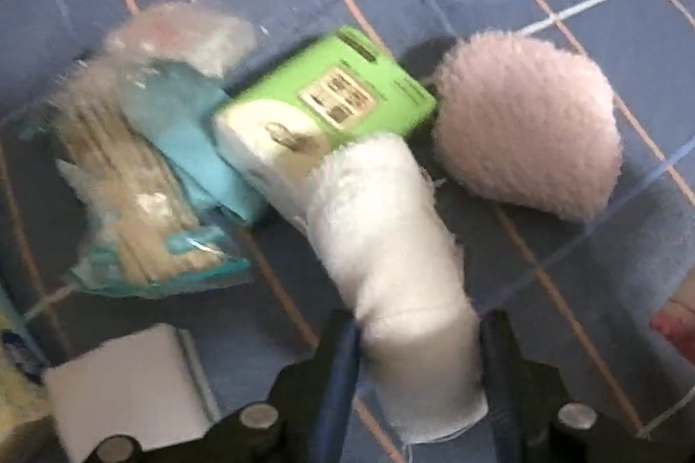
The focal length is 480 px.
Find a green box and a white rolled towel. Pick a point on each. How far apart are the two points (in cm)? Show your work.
Green box: pixel (325, 93), depth ~ 16.1 cm
White rolled towel: pixel (389, 247), depth ~ 11.8 cm
Offset across the image ~ 5.5 cm
Depth offset = 16.1 - 11.8 = 4.3 cm
Total distance = sqrt(offset across the image**2 + depth offset**2) = sqrt(5.5**2 + 4.3**2) = 7.0 cm
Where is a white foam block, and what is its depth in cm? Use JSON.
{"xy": [125, 391], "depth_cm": 12.9}
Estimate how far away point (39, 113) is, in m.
0.172
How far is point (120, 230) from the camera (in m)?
0.146
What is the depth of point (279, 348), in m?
0.170
